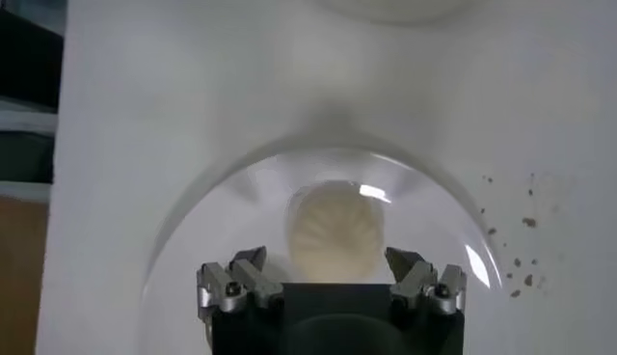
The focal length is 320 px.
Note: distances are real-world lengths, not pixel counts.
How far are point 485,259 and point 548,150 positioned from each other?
132mm

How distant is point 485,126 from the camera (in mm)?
310

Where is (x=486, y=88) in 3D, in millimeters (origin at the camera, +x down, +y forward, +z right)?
(-89, 310, 172)

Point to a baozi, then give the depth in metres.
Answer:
(335, 231), 0.267 metres

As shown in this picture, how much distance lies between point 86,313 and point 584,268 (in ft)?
1.544

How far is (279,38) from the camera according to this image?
296 mm

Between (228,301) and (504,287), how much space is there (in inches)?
11.23

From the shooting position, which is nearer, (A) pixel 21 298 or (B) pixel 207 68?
(B) pixel 207 68

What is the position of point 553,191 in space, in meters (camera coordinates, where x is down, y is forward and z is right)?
(0.013, 0.315, 0.244)

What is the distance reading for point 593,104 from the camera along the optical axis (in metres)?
0.318

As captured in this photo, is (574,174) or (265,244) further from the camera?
(574,174)

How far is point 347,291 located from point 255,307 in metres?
0.045

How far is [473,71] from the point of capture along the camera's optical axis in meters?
0.310

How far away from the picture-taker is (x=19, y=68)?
2.033 feet

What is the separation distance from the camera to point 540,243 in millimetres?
313

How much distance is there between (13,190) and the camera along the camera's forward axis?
2.508 ft

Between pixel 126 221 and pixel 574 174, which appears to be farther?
pixel 574 174

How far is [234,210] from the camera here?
0.887 feet
